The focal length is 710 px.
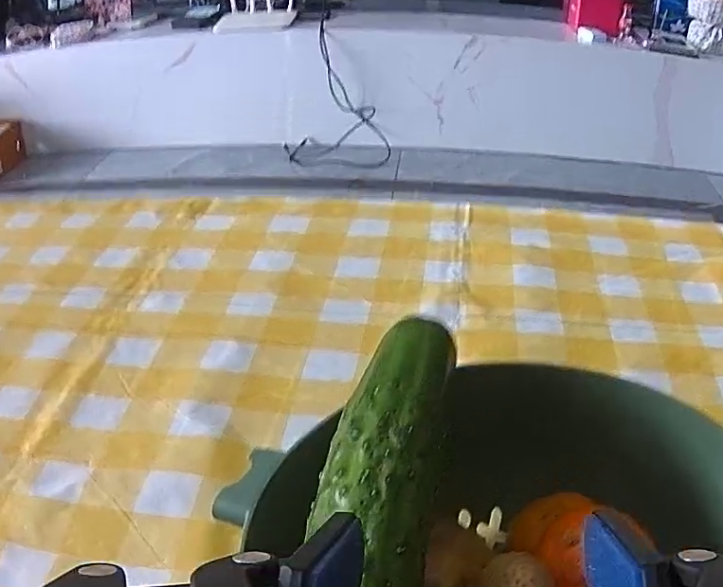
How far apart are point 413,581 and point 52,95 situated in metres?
1.88

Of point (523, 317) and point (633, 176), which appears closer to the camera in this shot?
point (523, 317)

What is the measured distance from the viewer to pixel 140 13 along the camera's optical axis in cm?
185.1

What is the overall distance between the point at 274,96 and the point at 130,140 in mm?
415

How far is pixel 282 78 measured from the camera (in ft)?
5.49

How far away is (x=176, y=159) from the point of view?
1.72m

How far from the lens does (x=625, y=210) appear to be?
146.9 centimetres

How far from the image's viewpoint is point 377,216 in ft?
1.86

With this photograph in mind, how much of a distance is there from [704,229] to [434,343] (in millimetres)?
407

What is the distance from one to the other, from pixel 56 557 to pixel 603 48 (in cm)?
161.0

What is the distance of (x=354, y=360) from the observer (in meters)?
0.41

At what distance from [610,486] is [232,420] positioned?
19.9 centimetres

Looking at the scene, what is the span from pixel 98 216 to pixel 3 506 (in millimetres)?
321

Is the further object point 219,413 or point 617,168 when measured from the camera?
point 617,168

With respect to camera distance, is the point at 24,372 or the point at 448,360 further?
the point at 24,372

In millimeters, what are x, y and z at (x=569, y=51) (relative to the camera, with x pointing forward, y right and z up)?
(1570, 477, 587)

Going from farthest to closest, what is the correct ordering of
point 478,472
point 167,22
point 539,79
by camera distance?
1. point 167,22
2. point 539,79
3. point 478,472

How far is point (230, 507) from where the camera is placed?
0.743 ft

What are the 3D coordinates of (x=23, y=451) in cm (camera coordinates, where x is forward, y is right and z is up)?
(35.5, -19.1, -8.2)

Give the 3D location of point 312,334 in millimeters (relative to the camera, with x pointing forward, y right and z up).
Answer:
(438, -31, -25)

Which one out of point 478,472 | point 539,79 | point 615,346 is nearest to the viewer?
point 478,472

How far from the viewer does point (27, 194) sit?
1623mm

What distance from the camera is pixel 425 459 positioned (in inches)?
8.70
